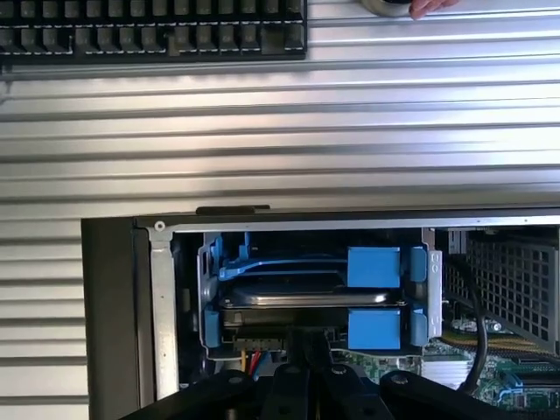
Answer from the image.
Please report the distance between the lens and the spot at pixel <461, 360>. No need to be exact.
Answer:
31 cm
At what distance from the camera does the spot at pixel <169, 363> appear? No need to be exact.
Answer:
17 cm
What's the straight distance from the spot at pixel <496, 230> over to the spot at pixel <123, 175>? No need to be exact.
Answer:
32 cm
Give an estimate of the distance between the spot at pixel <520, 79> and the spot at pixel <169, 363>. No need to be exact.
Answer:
38 cm
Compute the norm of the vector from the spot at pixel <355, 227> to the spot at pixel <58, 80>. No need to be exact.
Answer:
34 cm
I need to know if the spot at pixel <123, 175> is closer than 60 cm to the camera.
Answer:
yes
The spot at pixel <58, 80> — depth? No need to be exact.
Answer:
34 cm
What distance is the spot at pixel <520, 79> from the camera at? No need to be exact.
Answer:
33 cm
